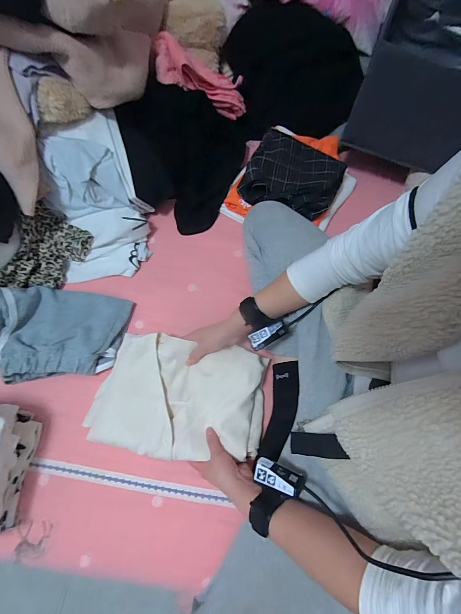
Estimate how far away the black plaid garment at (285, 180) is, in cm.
65.0
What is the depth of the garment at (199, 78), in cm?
67.3
